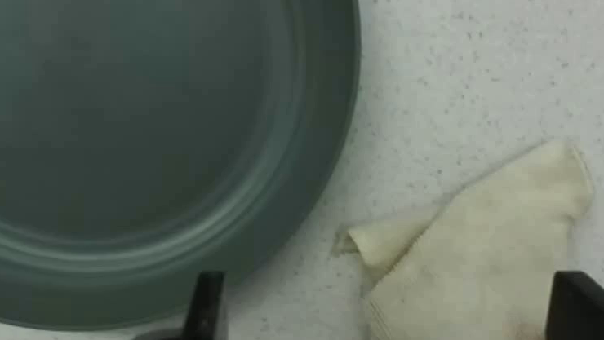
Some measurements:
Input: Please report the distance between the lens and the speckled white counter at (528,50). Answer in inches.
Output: It's about 12.5 in away.
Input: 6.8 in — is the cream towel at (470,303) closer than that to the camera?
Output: No
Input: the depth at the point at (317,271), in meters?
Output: Approximately 0.323 m.
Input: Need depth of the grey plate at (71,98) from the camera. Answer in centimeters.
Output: I'd say 27.6 cm.
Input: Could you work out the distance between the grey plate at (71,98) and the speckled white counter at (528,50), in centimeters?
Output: About 22.7 cm, straight-line.
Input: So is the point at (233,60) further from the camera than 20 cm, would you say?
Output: Yes
